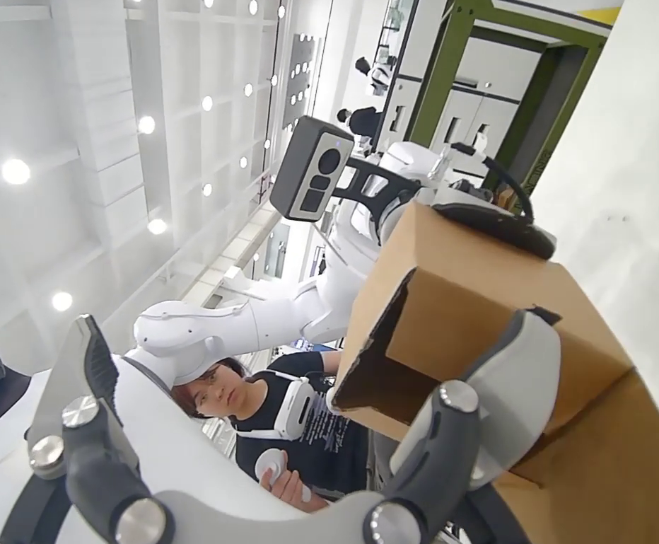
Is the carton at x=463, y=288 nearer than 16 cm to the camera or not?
Yes.
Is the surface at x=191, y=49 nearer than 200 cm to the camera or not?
No.
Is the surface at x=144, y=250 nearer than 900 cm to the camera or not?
Yes.
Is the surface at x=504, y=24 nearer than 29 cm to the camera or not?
No.
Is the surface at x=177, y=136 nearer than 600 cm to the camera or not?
Yes.
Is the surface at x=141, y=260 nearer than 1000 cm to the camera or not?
Yes.
